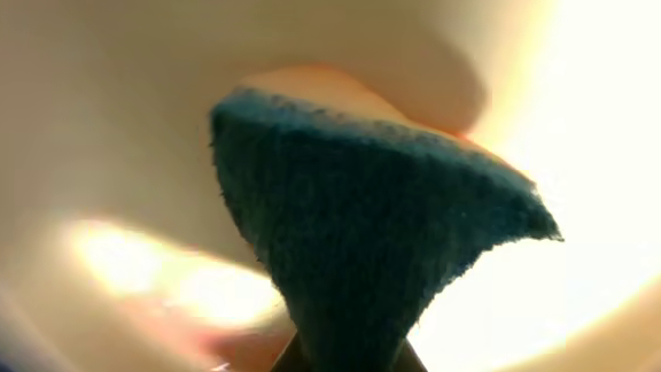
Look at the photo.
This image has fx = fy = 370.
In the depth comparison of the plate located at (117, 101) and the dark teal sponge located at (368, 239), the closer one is the dark teal sponge.
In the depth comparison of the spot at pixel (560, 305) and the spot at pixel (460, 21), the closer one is the spot at pixel (460, 21).
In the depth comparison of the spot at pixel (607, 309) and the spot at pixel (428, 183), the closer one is the spot at pixel (428, 183).
